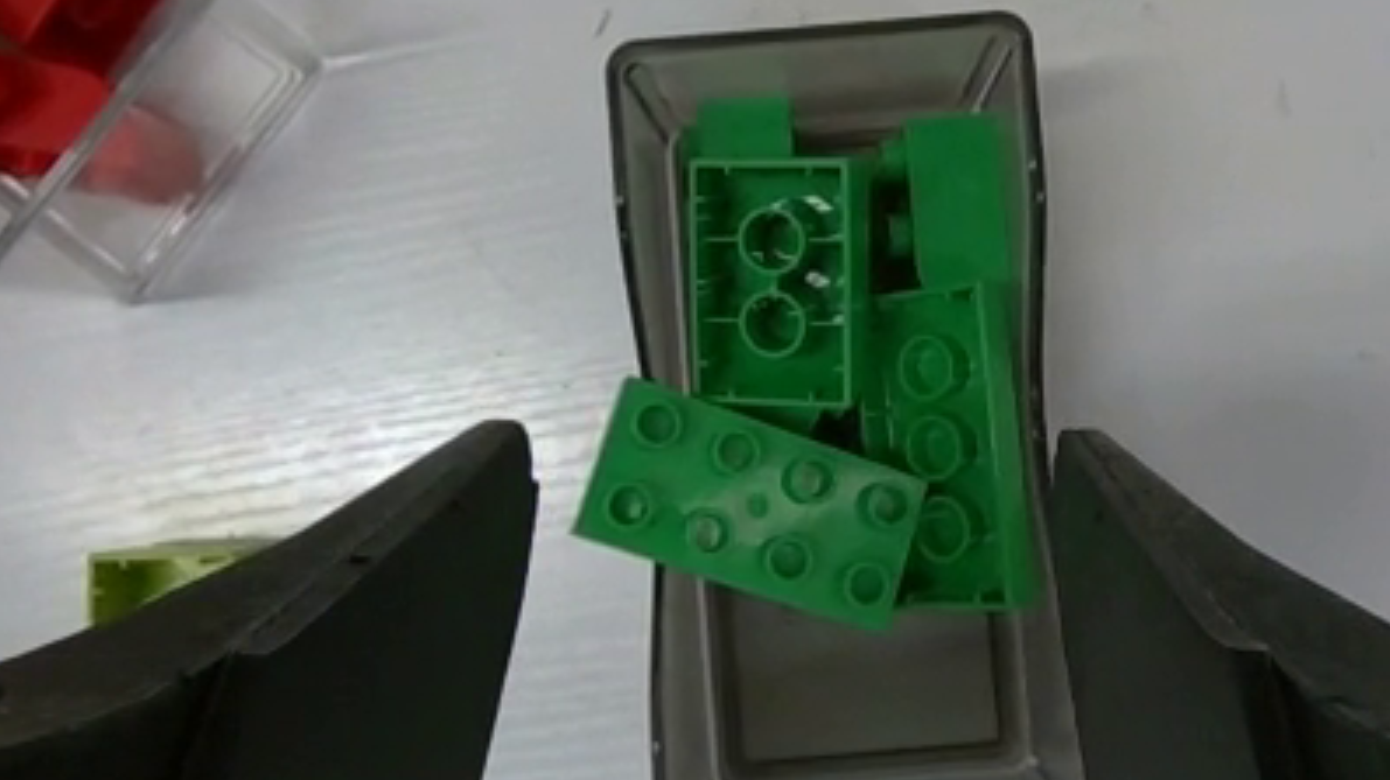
Considering only the image's vertical axis, to reach the long green lego located at x=705, y=487, which way does the dark grey container located at x=835, y=764 need to move?
A: up
B: down
-> A
Does the width of the long green lego located at x=705, y=487 fall short of 0.068 m?
A: No
B: Yes
-> B
